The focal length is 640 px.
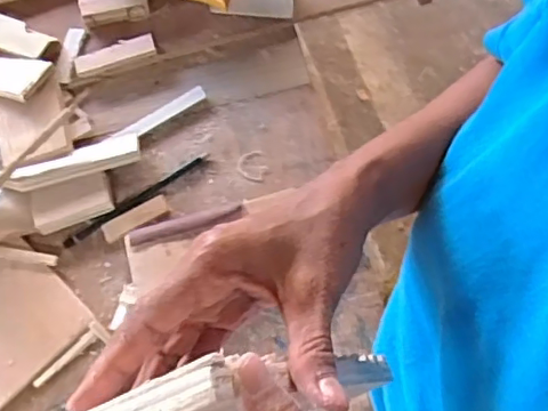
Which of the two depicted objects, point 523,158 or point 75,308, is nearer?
point 523,158

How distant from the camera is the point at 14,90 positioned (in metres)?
0.642

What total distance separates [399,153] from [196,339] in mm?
132

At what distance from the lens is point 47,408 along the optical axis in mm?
545

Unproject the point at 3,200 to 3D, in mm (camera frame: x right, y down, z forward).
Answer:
(-243, -5, 601)

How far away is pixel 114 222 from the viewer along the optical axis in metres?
0.594

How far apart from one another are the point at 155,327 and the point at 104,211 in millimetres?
360

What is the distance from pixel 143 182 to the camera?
617mm

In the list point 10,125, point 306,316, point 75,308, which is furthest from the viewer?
point 10,125

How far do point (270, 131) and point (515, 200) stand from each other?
376 mm

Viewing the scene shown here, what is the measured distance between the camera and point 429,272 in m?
0.326

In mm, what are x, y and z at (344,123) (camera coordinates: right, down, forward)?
(181, -211, 1638)

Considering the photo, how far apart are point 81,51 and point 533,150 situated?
531mm

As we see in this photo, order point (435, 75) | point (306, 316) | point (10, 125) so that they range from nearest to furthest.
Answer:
point (306, 316) → point (10, 125) → point (435, 75)

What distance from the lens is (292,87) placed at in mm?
643

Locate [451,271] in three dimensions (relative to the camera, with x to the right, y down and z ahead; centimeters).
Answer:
(8.6, 3.2, 30.7)

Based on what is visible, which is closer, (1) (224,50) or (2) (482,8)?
(1) (224,50)

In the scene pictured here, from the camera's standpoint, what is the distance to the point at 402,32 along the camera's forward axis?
175.2cm

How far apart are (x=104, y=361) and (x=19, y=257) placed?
0.376 metres

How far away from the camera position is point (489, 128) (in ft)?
0.993

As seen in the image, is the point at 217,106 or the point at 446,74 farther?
the point at 446,74

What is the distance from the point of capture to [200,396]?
20.7cm

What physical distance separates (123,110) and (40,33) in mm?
125
